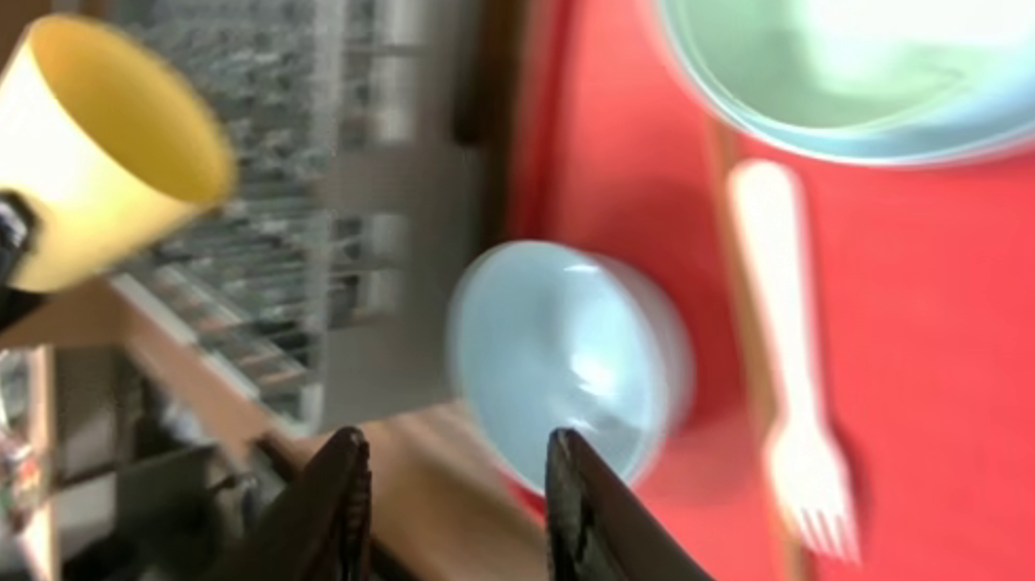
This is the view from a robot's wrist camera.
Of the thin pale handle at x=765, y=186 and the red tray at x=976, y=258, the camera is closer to the red tray.
